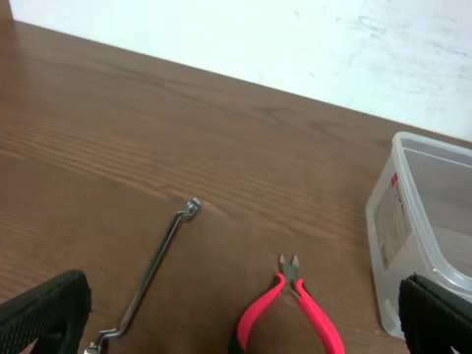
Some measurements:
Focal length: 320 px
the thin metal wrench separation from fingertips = 0.228 m
